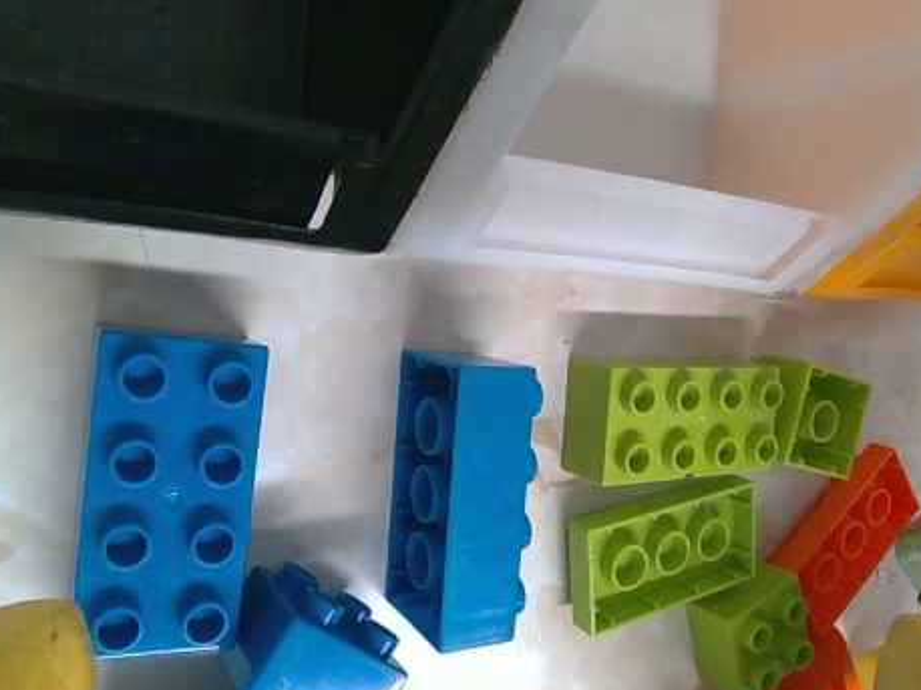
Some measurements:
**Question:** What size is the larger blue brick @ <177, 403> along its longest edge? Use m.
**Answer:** Approx. 0.062 meters

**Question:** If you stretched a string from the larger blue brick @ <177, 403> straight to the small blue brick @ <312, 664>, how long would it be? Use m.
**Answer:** Approx. 0.059 meters

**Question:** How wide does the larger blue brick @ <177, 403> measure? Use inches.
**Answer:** Approx. 1.2 inches

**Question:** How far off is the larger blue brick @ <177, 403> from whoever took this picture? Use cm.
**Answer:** Approx. 15.2 centimeters

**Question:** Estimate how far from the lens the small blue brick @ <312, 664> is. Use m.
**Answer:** Approx. 0.158 meters

